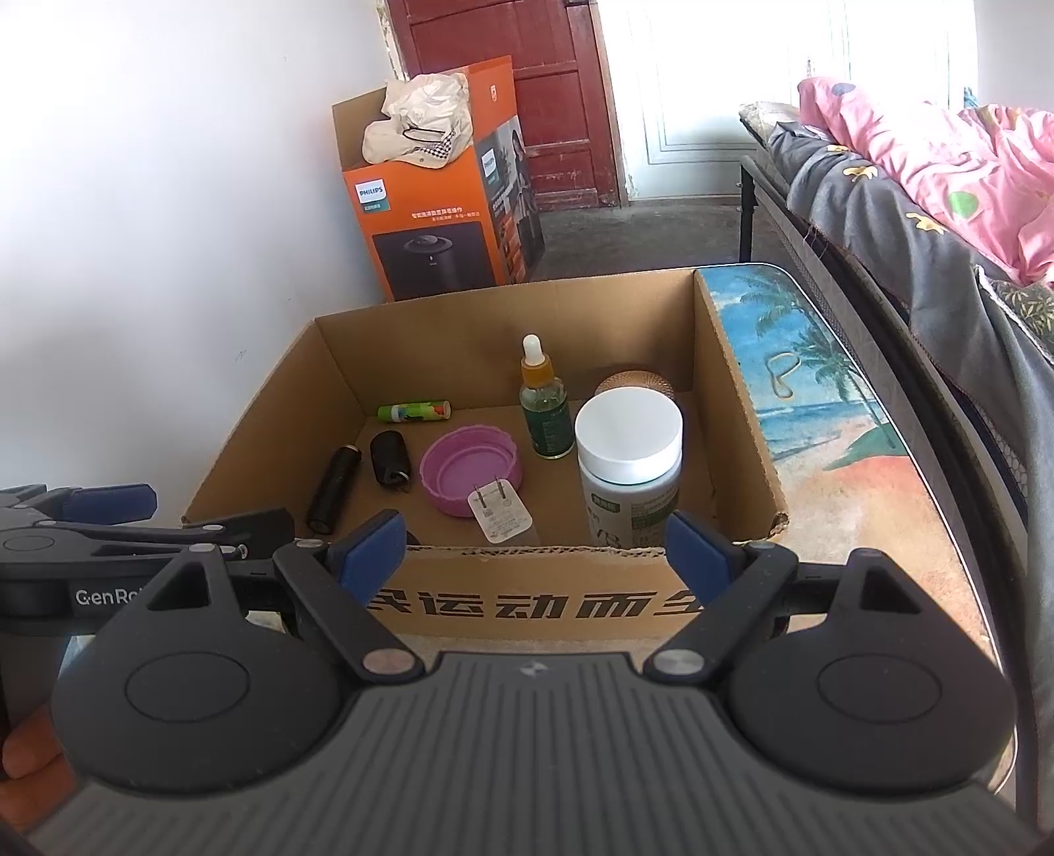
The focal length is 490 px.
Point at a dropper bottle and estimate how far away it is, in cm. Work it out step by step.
Position in the image: (543, 396)
Edges: (520, 403), (565, 390)
Apparent span = sqrt((565 - 520)**2 + (403 - 390)**2) = 47 px
Real span ~ 3.2 cm
Depth = focal length * real span / apparent span = 490 * 3.2 / 47 = 33.4 cm
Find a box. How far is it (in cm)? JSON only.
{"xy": [459, 227], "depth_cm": 128.6}
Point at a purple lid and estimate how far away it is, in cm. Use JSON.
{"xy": [466, 459], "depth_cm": 37.6}
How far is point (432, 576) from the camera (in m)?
0.21
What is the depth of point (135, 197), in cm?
66.2
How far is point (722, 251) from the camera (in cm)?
152.7
